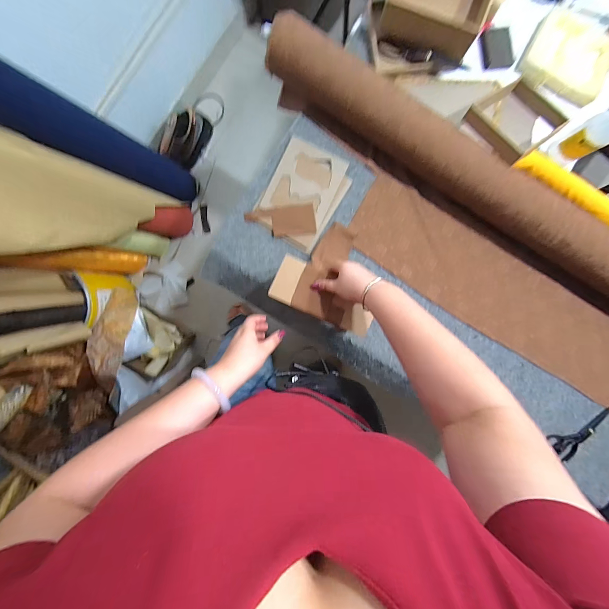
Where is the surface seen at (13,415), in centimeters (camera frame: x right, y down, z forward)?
(-90.5, 34.6, 90.7)

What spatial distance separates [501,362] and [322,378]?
0.55 m

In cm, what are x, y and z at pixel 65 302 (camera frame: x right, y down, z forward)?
(-87.0, -0.8, 105.7)

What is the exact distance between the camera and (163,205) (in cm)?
115.6

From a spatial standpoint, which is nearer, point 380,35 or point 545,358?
point 380,35

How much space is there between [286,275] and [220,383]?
24.8 centimetres

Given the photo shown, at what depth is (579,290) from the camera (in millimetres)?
762

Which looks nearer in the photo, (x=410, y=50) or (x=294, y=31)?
(x=294, y=31)

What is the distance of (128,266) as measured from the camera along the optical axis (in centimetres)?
129.1

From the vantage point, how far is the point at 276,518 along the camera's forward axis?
0.18 m

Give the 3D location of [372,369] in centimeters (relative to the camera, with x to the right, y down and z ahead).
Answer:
(19.2, 18.3, 81.0)

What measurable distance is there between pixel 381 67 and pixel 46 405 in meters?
1.42

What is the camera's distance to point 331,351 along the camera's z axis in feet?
2.79

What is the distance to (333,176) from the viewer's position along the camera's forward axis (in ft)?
2.43

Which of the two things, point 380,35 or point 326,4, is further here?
point 326,4

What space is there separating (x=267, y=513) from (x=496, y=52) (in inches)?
42.90

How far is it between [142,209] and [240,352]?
2.846ft

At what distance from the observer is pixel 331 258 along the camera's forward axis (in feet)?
2.46

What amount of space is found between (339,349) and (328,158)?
507 millimetres

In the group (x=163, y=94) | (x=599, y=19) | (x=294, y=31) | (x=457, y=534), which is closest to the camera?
(x=457, y=534)

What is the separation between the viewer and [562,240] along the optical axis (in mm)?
684

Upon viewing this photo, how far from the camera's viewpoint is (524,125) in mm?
728

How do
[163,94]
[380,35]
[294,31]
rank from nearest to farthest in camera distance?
[294,31]
[380,35]
[163,94]
